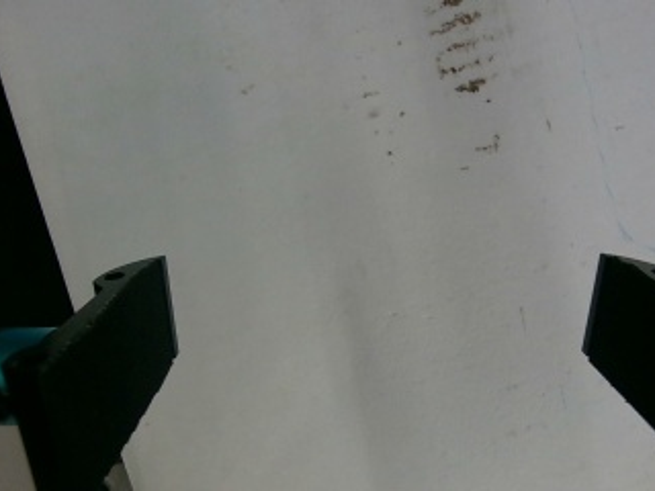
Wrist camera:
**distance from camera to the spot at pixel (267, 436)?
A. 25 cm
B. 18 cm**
A.

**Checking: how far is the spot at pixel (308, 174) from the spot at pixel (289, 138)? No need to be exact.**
2 cm

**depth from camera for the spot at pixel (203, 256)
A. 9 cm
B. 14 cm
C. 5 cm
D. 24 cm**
D.

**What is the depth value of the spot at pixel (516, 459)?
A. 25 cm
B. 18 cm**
A.

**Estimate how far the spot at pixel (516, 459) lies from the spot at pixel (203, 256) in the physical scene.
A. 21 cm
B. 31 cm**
A.

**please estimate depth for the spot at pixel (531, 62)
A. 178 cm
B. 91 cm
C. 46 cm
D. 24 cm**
D.

